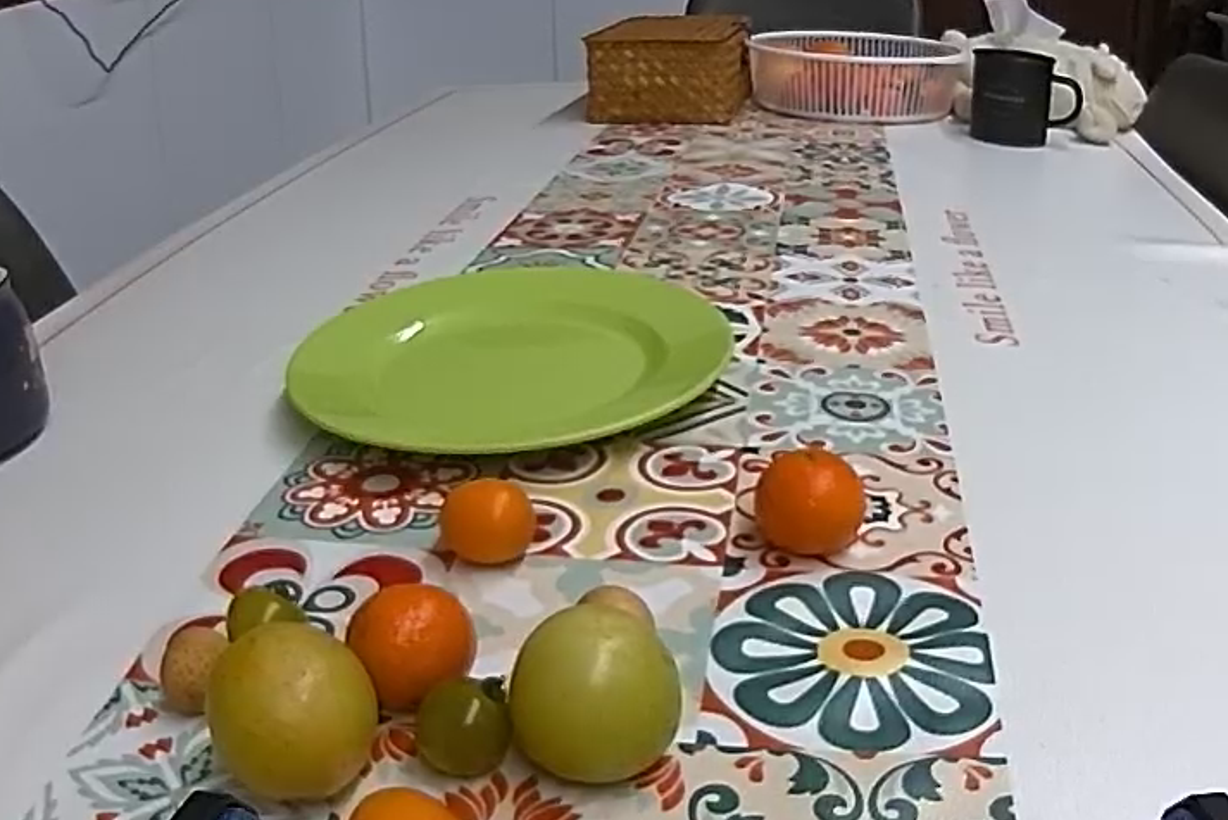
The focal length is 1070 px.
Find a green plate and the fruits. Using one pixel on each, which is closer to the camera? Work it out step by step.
Green plate: pixel (509, 366), depth ≈ 52.4 cm
Fruits: pixel (437, 694), depth ≈ 28.7 cm
Compare the depths: 28.7 < 52.4
Closer: fruits
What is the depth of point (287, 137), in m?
1.780
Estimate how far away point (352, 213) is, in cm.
80.5
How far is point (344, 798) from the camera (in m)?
0.280
